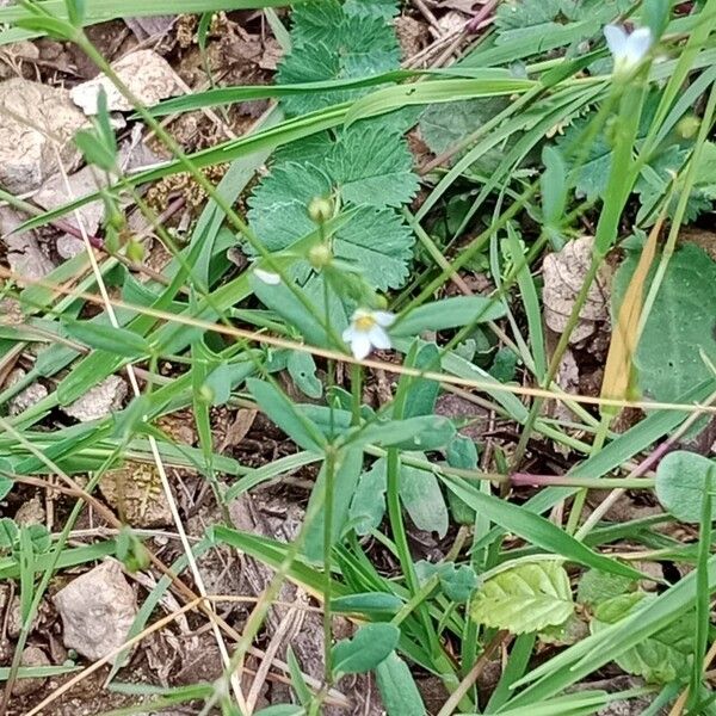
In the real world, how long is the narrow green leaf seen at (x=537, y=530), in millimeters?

The estimate for the length of the narrow green leaf seen at (x=537, y=530) is 36 mm.

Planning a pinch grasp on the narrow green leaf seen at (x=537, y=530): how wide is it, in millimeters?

Edge to edge, the narrow green leaf seen at (x=537, y=530) spans 4 mm.

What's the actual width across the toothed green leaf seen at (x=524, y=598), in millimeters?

The physical width of the toothed green leaf seen at (x=524, y=598) comes out to 10 mm.

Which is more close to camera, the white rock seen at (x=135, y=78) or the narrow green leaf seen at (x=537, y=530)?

Depth-wise, of the white rock seen at (x=135, y=78) and the narrow green leaf seen at (x=537, y=530), the nearer is the narrow green leaf.

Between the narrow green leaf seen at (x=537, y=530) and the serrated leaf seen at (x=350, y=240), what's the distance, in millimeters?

Going straight from the narrow green leaf seen at (x=537, y=530) to the serrated leaf seen at (x=350, y=240) covers 66 mm.

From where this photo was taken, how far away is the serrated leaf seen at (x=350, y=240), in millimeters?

The picture puts the serrated leaf seen at (x=350, y=240) at a depth of 283 mm.

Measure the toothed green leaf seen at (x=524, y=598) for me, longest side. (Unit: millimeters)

The overall length of the toothed green leaf seen at (x=524, y=598) works out to 16 mm.

